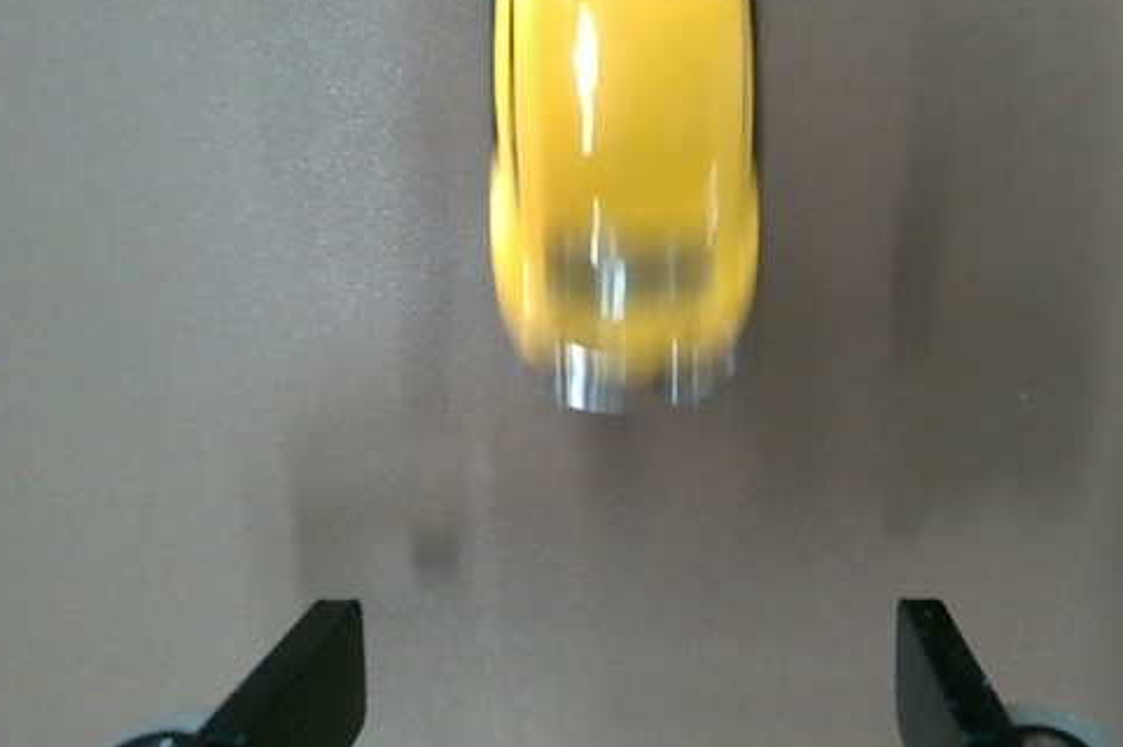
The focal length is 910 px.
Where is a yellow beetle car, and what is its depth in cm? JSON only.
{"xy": [626, 54], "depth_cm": 12.7}
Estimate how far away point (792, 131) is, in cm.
17.3
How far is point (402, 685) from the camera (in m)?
0.18
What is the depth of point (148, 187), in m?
0.16
